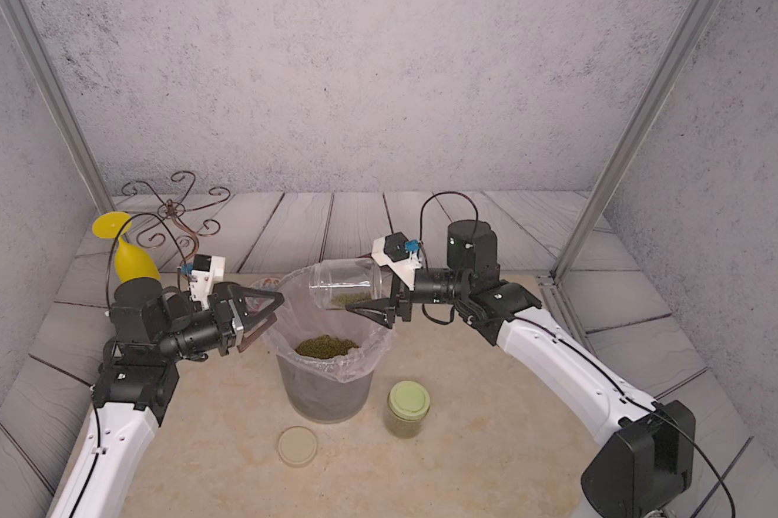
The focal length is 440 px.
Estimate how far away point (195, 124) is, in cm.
95.0
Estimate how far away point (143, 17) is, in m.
0.802
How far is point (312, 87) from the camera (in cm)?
90.2
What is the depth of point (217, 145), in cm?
99.3
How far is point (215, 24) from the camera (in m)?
0.812
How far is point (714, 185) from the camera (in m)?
0.771
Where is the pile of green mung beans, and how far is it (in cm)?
(325, 346), 99.8 cm
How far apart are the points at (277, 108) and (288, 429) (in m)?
0.673
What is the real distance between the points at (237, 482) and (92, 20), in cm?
90.3
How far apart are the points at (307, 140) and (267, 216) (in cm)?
22.9
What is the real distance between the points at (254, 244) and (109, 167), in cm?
38.5
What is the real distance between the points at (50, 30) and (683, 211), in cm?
122.7
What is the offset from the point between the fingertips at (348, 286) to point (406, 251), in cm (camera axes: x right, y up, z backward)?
7.6, 4.4, 10.4
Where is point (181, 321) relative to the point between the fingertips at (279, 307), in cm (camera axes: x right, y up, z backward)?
-12.7, -1.9, 6.3
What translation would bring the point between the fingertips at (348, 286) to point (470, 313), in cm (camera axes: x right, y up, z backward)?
16.1, -4.2, 11.7
